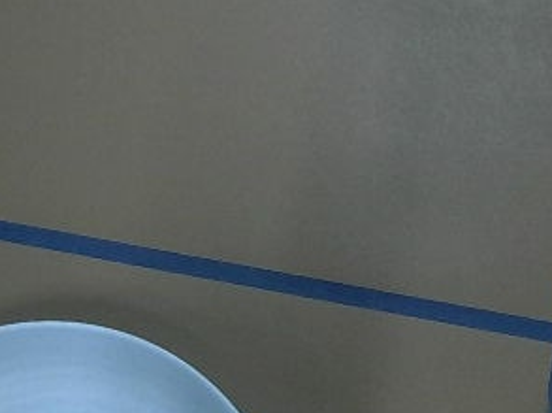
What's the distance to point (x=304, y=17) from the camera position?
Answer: I'd say 47.2 cm.
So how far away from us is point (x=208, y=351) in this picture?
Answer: Approximately 43.4 cm.
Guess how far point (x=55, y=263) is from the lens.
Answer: Estimated at 45.5 cm.
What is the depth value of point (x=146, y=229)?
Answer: Its depth is about 45.3 cm.
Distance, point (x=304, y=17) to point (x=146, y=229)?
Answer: Around 13.9 cm, point to point.
